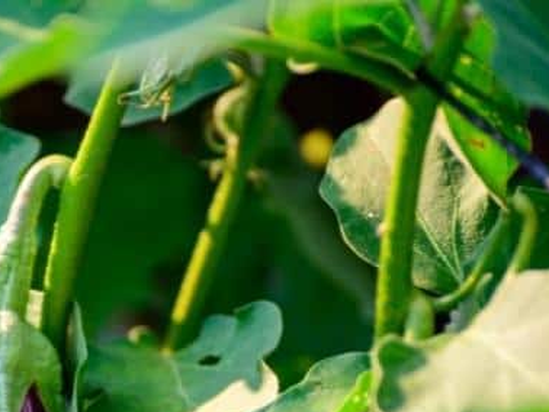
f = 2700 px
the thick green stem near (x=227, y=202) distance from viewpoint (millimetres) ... 881
